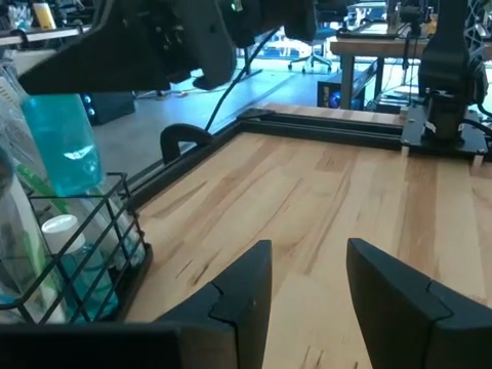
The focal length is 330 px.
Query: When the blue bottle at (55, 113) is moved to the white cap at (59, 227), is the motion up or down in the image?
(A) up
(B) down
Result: B
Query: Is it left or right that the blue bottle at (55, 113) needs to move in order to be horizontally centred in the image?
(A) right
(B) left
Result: A
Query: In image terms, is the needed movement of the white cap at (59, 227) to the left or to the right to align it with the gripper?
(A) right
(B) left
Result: A
